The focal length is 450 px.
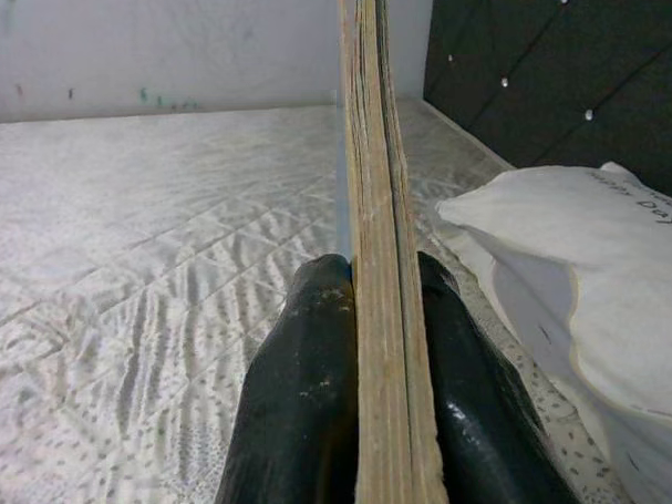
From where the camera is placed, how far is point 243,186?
915 mm

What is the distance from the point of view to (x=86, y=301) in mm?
634

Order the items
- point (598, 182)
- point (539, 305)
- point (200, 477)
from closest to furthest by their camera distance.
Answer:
point (200, 477)
point (539, 305)
point (598, 182)

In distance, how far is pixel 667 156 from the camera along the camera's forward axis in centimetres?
66.5

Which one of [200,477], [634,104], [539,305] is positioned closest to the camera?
[200,477]

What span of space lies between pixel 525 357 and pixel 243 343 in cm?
36.0

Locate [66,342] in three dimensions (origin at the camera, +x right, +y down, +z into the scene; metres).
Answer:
(-0.340, 0.115, 0.573)

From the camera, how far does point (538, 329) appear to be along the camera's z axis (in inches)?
20.76

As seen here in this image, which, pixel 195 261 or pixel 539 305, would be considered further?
pixel 195 261

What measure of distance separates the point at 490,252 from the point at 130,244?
0.568 meters

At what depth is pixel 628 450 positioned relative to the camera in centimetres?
41.9

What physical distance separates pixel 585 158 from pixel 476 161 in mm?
260

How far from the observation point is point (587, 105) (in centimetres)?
79.1

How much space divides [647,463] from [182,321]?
534mm

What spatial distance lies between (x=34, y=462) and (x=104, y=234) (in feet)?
1.359

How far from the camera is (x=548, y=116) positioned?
0.883 metres

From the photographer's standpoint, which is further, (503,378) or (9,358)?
(9,358)

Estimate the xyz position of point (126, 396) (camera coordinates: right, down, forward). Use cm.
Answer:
(-23.6, 16.2, 51.0)

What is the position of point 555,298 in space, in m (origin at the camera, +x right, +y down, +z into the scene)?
(0.245, 0.052, 0.501)

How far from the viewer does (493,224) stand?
0.620m

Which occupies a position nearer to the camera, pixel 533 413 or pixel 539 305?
pixel 533 413

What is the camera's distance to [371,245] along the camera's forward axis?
0.070 m

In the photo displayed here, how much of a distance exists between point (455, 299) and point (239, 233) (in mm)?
732
